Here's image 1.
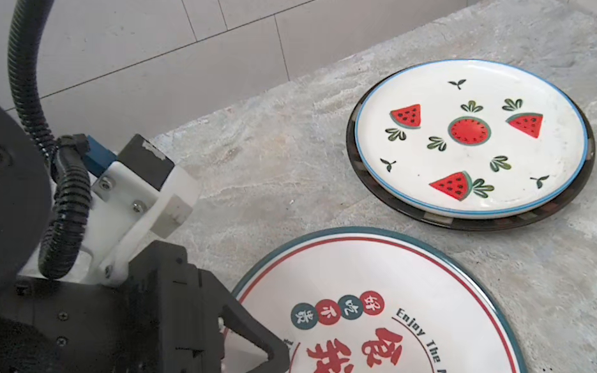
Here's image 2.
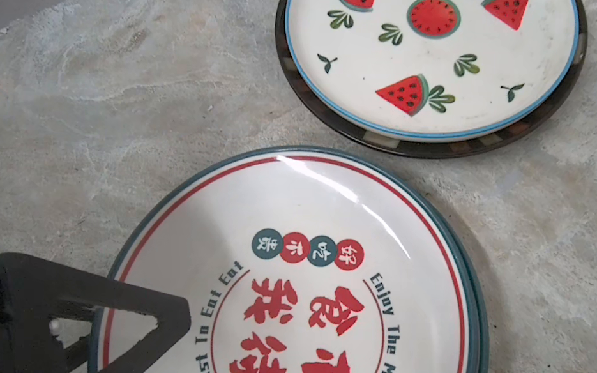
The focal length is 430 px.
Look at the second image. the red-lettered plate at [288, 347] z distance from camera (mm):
231
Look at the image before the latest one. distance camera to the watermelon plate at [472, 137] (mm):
390
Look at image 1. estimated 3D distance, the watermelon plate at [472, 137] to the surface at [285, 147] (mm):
187
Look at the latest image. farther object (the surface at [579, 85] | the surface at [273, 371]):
surface at [579, 85]
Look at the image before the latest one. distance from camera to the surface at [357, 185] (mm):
403
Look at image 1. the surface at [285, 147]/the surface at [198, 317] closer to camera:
surface at [198, 317]
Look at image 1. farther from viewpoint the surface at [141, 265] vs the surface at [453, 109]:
surface at [453, 109]
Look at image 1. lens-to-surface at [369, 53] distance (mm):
549
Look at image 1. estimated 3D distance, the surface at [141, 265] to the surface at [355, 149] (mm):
238
